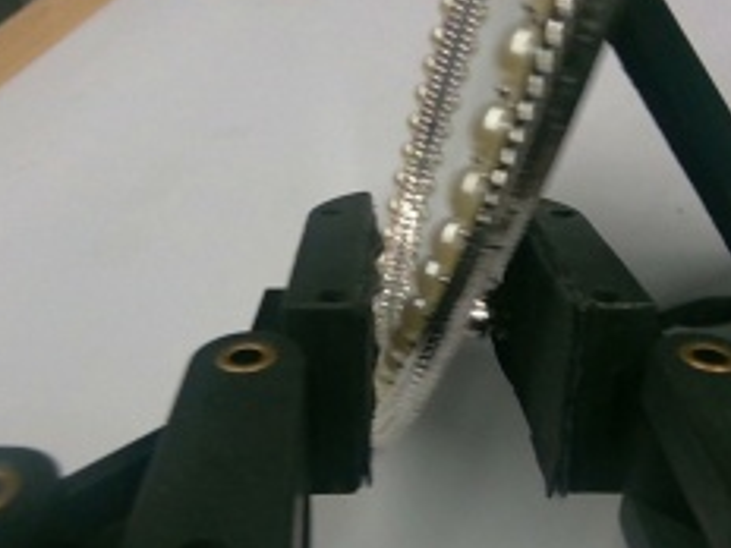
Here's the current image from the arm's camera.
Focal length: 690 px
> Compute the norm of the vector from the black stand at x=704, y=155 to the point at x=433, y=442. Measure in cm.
It comes to 10 cm.
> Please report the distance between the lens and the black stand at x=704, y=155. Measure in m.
I'd say 0.10 m.
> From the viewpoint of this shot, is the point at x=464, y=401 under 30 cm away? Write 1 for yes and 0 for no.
1
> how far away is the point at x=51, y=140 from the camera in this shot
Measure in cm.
30 cm from the camera.
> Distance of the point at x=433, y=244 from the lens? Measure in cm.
Roughly 9 cm.
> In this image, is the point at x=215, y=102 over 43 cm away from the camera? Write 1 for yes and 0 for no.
0
